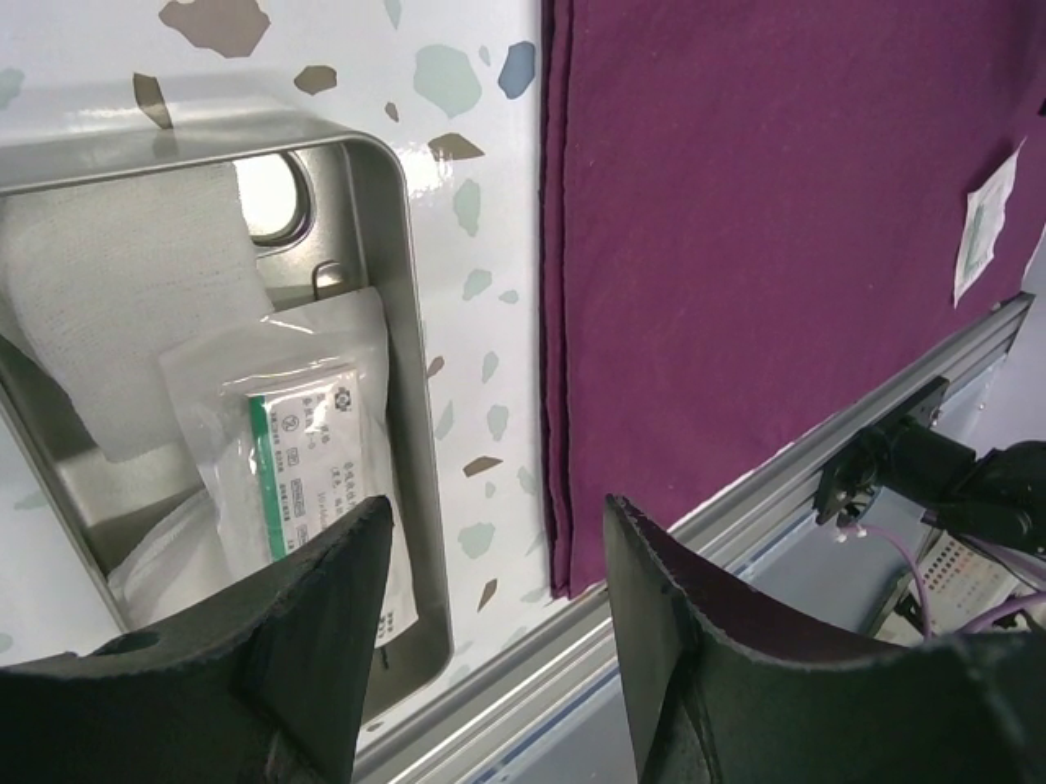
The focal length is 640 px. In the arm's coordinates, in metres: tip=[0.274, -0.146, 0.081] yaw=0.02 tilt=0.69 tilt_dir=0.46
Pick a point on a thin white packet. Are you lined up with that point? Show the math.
Thin white packet: pixel (278, 396)
Where the gripper would land, going straight down: (388, 399)
Gap right in the image ≈ -0.031 m
Gap up in the image ≈ 0.014 m
Image right, in the arm's axes = (cos(yaw), sin(yaw)) = (cos(0.02), sin(0.02)) = (1.000, 0.020)
Image up, in the arm's axes = (-sin(yaw), cos(yaw)) = (-0.020, 1.000)
Move = gap right × image right + gap up × image up = -0.031 × (1.000, 0.020) + 0.014 × (-0.020, 1.000) = (-0.031, 0.013) m
New position = tip + move = (0.274, -0.146) + (-0.031, 0.013) = (0.243, -0.133) m
Length of the move = √((-0.031)² + 0.013²) = 0.034 m
Lined up (within 0.02 m)? 0.034 ≥ 0.02, so no
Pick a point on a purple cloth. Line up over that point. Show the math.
Purple cloth: pixel (764, 164)
Where the gripper would land, going straight down: (388, 399)
Gap right in the image ≈ 0.188 m
Gap up in the image ≈ 0.040 m
Image right, in the arm's axes = (cos(yaw), sin(yaw)) = (cos(0.02), sin(0.02)) = (1.000, 0.020)
Image up, in the arm's axes = (-sin(yaw), cos(yaw)) = (-0.020, 1.000)
Move = gap right × image right + gap up × image up = 0.188 × (1.000, 0.020) + 0.040 × (-0.020, 1.000) = (0.187, 0.044) m
New position = tip + move = (0.274, -0.146) + (0.187, 0.044) = (0.461, -0.102) m
Length of the move = √(0.187² + 0.044²) = 0.192 m
Lined up to begin with (within 0.02 m)? 0.192 ≥ 0.02, so no
